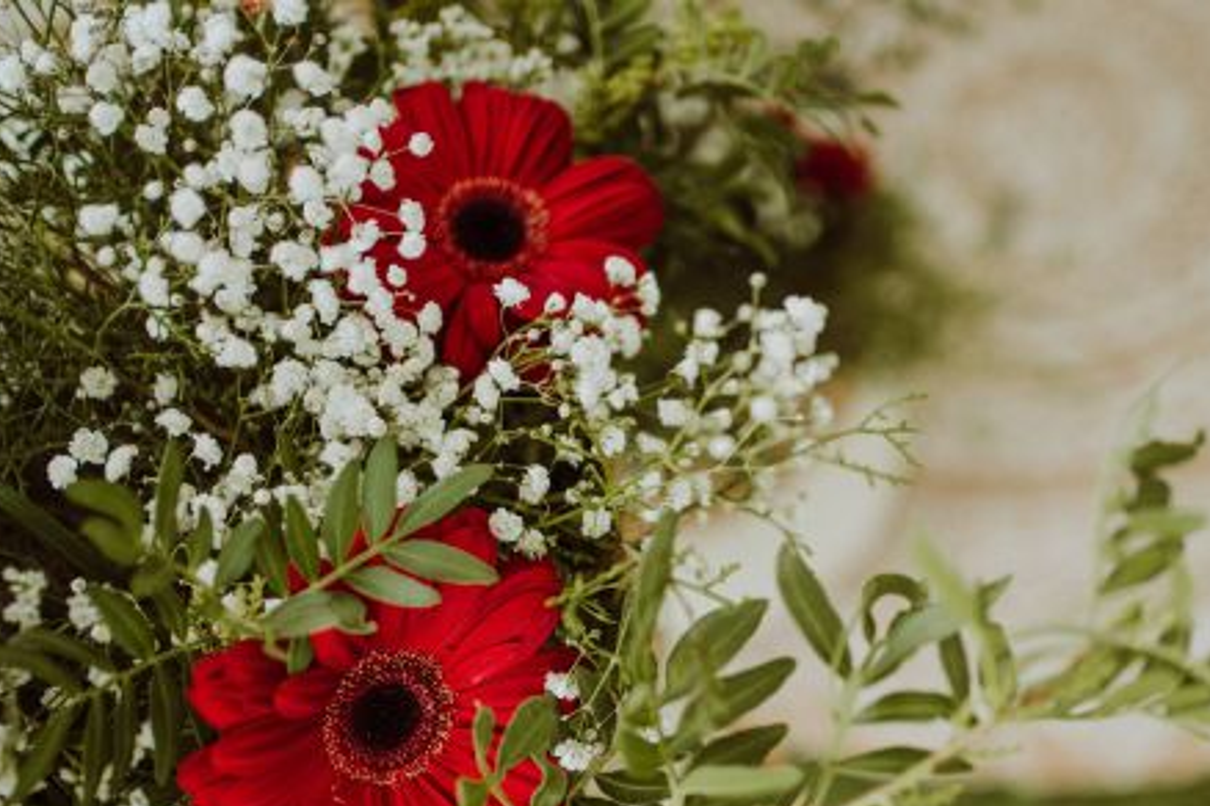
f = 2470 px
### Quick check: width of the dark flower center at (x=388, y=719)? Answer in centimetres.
3.7

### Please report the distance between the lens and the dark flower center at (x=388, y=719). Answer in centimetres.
64.2

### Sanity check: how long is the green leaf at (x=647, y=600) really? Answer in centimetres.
3.9

